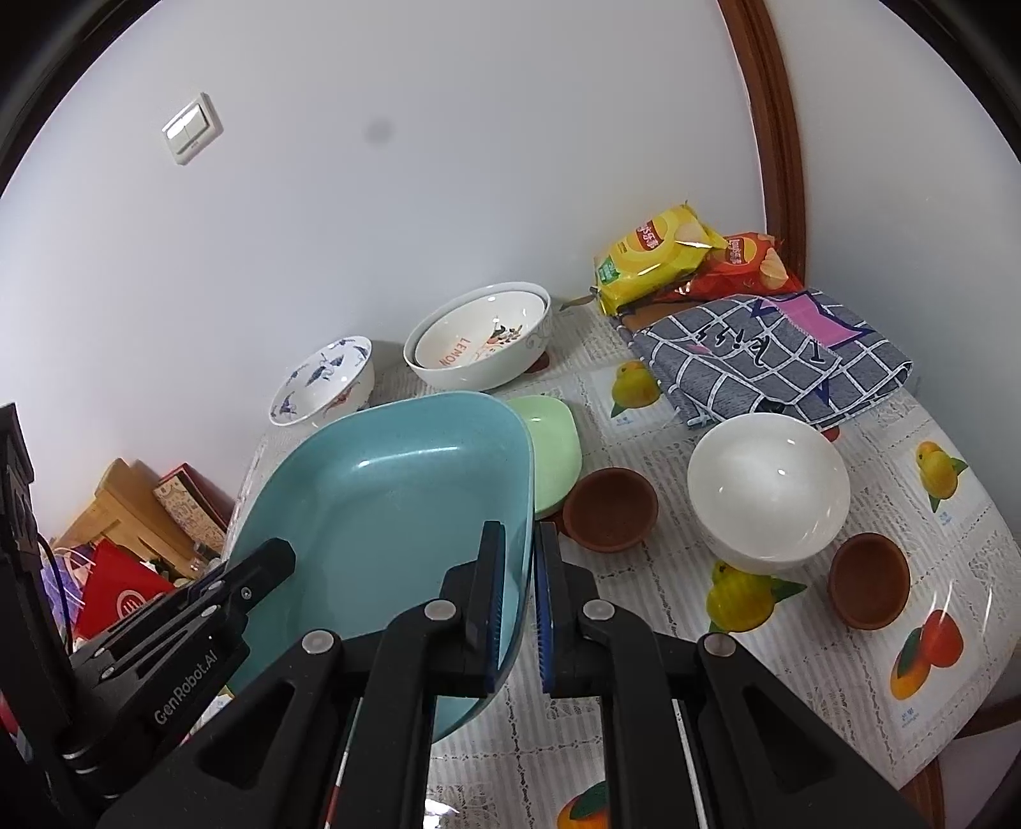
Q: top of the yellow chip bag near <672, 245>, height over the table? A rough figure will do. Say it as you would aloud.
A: One hundred eighteen millimetres.
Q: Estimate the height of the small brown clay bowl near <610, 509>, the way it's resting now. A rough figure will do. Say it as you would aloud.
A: Twenty-eight millimetres.
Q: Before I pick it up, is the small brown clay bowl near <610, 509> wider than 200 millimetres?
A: No.
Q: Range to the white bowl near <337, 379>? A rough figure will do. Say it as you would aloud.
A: Five hundred sixty-eight millimetres.
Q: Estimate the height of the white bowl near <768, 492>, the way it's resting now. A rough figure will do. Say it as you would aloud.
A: Fifty-nine millimetres.
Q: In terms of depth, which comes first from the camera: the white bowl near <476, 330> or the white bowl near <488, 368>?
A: The white bowl near <488, 368>.
